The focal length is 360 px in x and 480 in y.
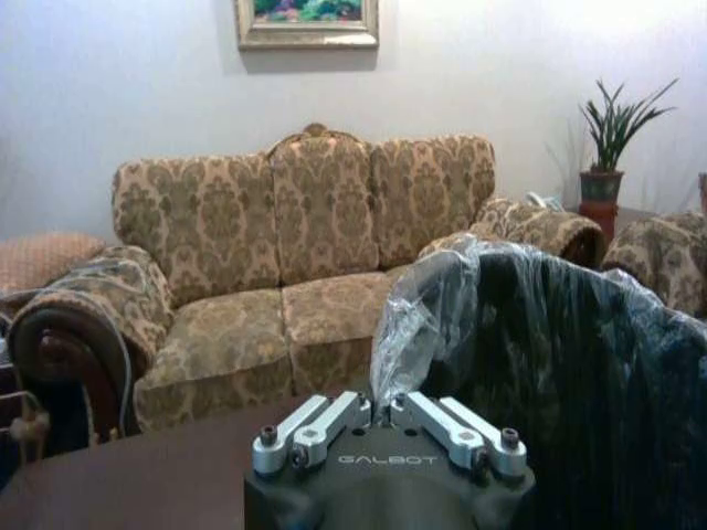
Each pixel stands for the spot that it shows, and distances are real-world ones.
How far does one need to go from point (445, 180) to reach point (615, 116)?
4.259 ft

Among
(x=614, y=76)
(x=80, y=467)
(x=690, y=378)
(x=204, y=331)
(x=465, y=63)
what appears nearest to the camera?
(x=690, y=378)

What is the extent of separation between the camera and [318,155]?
6.183 ft

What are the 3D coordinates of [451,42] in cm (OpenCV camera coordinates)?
(58.1, -104.1, 223.2)

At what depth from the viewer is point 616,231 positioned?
7.470ft

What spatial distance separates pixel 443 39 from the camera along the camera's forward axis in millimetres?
2217

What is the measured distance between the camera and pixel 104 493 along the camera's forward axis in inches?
28.72

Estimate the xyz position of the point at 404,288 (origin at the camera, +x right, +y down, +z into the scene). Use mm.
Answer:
(34, 13, 260)

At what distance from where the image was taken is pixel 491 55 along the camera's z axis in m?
2.313

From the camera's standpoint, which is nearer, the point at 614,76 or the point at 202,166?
the point at 202,166

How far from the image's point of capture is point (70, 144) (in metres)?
1.807

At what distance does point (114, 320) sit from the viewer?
1.204 metres

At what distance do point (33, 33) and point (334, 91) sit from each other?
1451 millimetres

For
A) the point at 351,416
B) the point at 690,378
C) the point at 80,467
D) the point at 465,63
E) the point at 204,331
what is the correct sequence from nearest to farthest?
1. the point at 351,416
2. the point at 690,378
3. the point at 80,467
4. the point at 204,331
5. the point at 465,63

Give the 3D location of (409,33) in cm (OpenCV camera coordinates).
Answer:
(30.9, -104.6, 215.9)

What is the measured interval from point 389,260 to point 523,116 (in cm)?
130.1

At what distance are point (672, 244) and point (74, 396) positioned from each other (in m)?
2.217

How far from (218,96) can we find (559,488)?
6.834ft

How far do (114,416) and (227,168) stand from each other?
3.131 feet

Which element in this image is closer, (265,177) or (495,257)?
(495,257)

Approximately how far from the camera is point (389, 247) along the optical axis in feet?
6.449

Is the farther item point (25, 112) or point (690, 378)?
point (25, 112)

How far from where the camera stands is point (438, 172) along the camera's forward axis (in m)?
2.002
